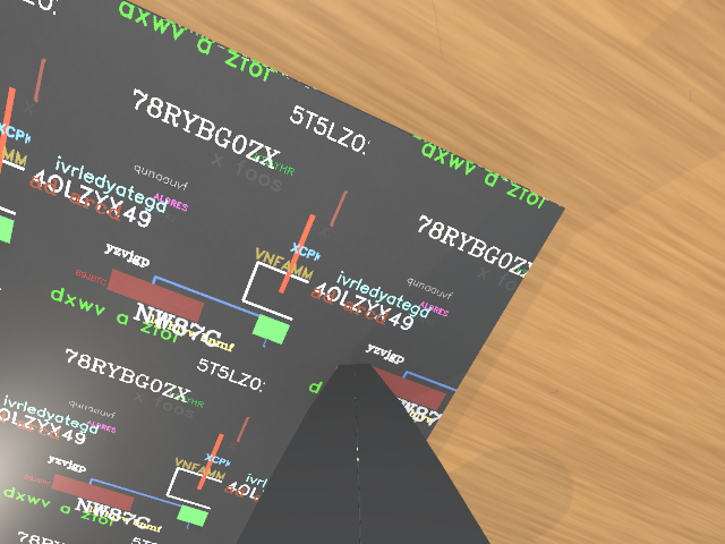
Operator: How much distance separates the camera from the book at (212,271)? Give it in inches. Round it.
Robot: It's 4 in away.
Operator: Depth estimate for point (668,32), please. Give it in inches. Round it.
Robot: 4 in from the camera.
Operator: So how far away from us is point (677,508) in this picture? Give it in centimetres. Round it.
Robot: 14 cm.
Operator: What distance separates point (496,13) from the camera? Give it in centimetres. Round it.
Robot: That's 10 cm.
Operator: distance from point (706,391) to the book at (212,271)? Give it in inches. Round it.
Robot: approx 5 in
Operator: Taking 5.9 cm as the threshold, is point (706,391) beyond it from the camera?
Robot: Yes.
